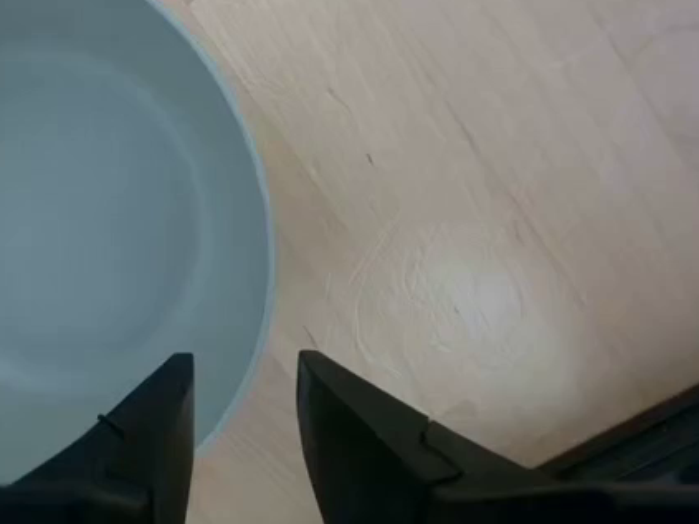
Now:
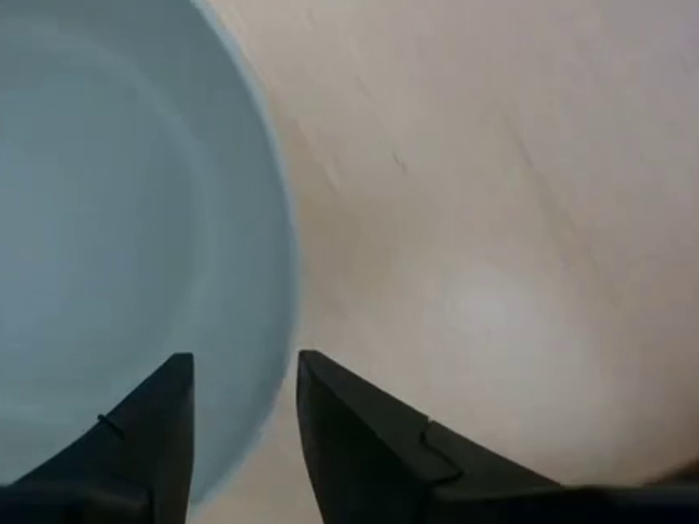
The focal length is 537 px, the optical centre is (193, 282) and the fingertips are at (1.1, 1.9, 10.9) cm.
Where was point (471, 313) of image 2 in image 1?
[438, 286]
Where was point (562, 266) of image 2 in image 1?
[512, 244]
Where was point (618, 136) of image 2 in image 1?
[554, 131]
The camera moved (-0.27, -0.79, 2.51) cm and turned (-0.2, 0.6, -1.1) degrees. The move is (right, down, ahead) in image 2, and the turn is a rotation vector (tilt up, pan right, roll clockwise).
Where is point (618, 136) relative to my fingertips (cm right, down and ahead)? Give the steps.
Match in image 1: (554, 131)
Lens distortion: small
Without the rotation = (554, 131) rotated by (0.2, -0.6, 1.1) degrees = (549, 137)
Disparity in x = 549 - 618 = -69 px
Pixels from centre = 549 - 193 = 356 px
Depth = (focal length × move right - pixels from centre × move ahead) / disparity = (537 × (-0.27) - 356 × 2.51) / (-69) = (-144.99 - 893.56) / (-69) = -1038.55 / (-69) = 15.1 cm
Right of the camera ≈ 12.2 cm
Down from the camera ≈ -4.2 cm
From the fingertips = (right, down, depth) - fingertips = (12.2, -4.2, 15.1) - (1.1, 1.9, 10.9) = (11.1, -6.1, 4.2) cm
Between the fingers? no
